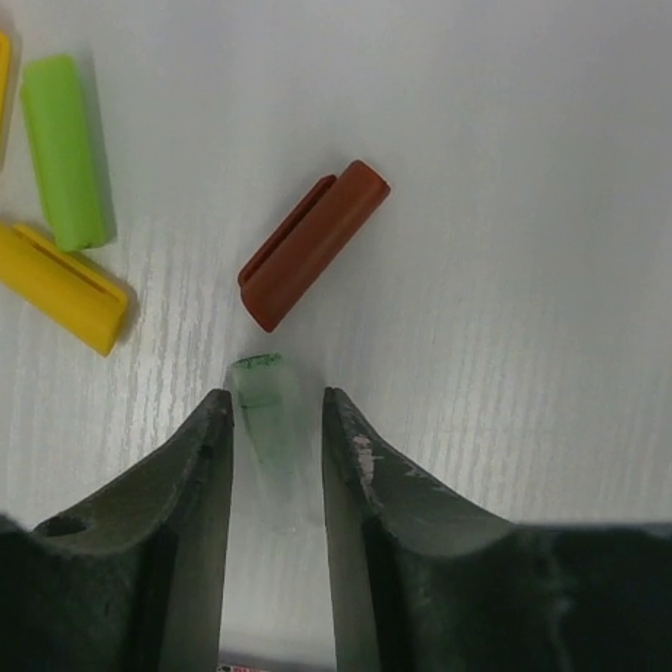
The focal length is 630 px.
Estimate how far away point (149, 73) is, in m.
0.142
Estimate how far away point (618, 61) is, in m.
0.136
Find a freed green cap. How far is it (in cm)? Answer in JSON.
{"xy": [54, 111], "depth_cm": 13.6}
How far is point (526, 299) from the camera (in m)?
0.145
